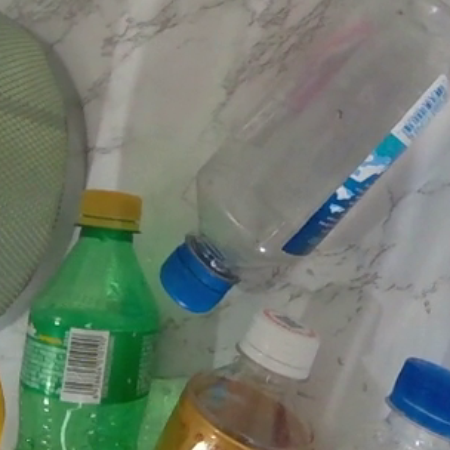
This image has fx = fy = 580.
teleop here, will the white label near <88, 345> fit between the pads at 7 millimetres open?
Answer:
no
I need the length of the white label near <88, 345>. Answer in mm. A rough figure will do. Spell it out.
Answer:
thirty-one millimetres
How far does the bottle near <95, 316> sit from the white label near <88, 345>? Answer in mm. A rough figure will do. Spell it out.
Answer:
thirteen millimetres
